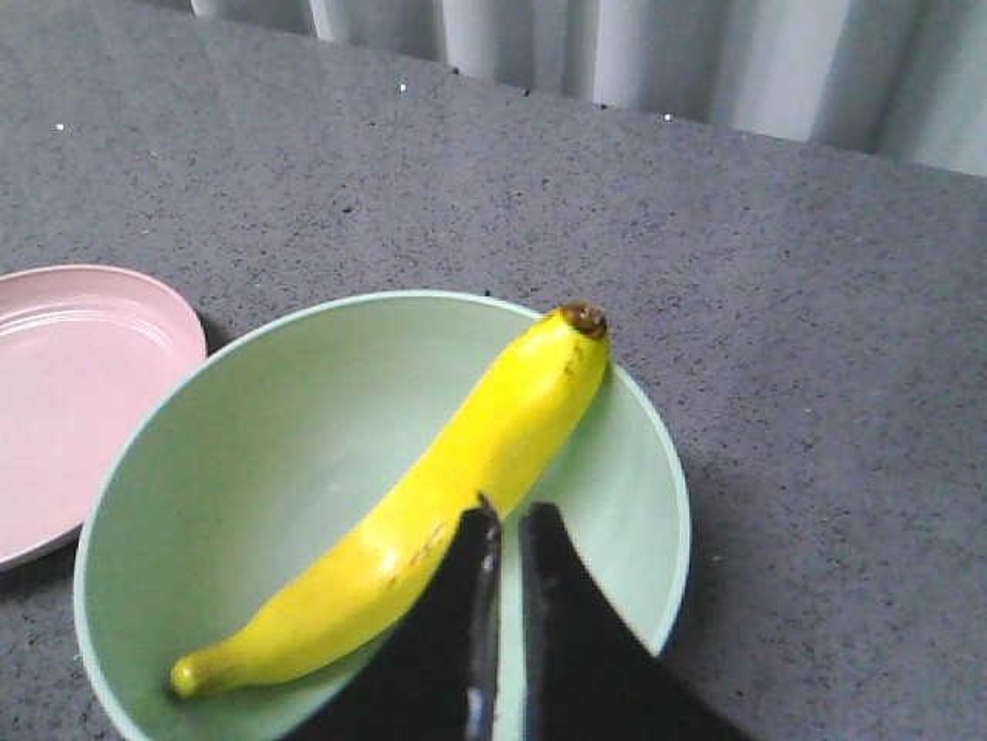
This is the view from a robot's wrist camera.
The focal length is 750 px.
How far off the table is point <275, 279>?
0.0 centimeters
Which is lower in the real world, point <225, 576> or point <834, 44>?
point <225, 576>
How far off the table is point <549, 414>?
9.1 centimeters
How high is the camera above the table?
30.6 centimeters
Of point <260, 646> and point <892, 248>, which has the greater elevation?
point <260, 646>
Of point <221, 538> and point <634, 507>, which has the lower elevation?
point <221, 538>
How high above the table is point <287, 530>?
2.1 centimeters
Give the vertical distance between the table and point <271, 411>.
6.4 centimeters
